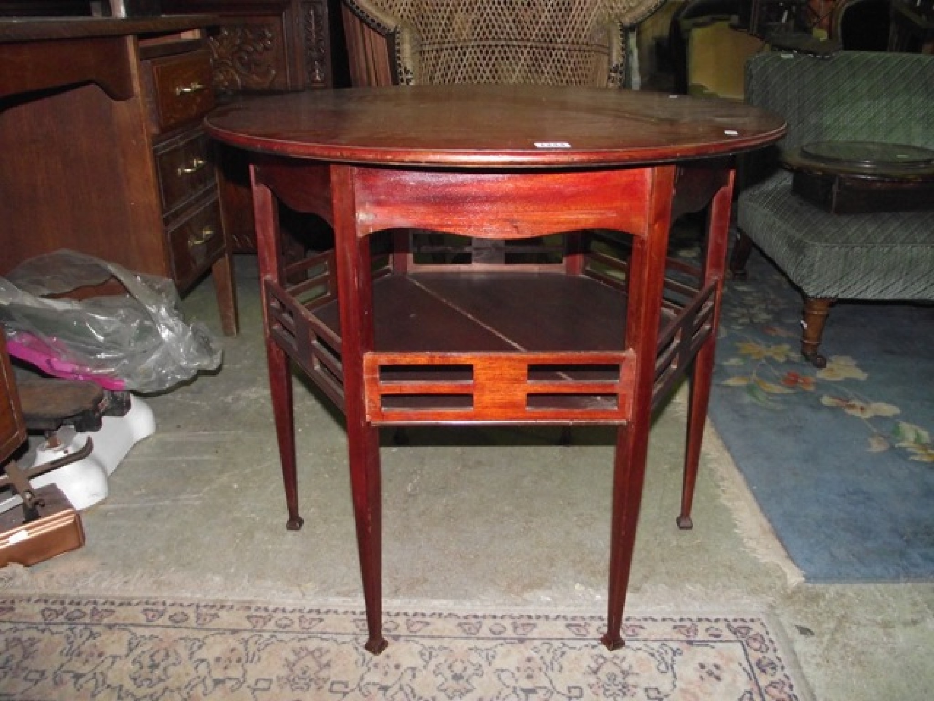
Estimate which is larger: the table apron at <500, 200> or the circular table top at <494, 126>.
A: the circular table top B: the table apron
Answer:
A: the circular table top
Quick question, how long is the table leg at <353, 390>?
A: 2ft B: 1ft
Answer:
A: 2ft
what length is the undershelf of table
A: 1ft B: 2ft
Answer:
B: 2ft
